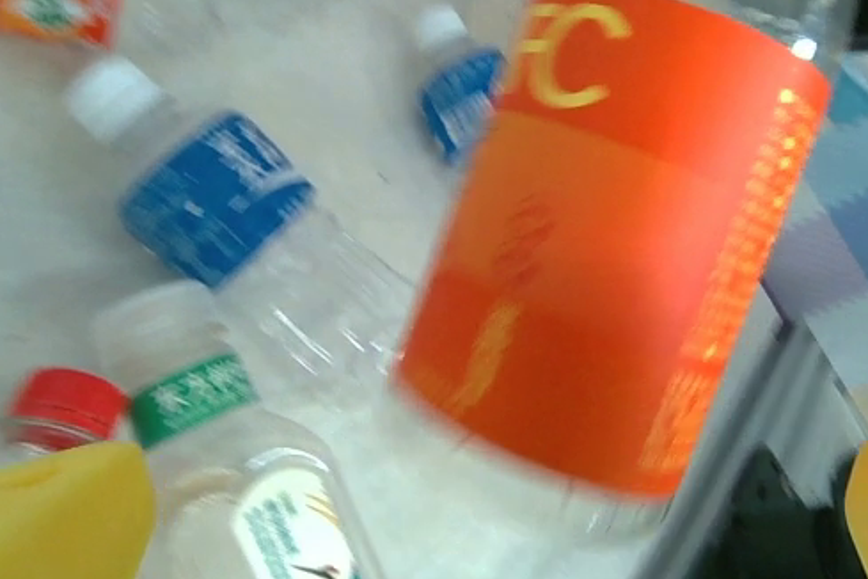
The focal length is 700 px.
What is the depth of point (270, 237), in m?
0.254
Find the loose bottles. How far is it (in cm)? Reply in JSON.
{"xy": [220, 198], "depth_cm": 24.4}
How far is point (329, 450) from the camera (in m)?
0.295
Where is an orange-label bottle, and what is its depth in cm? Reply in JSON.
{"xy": [618, 233], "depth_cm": 10.6}
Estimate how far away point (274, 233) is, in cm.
25.6
